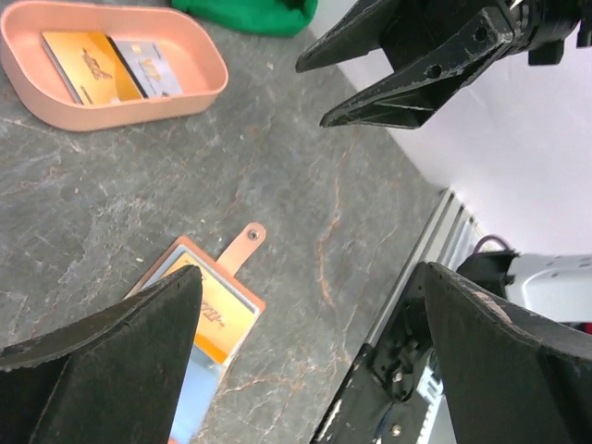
the orange-yellow credit card at column 85, row 55 depth estimate: 35.7 cm
the orange-yellow credit card at column 85, row 55 L/R: left
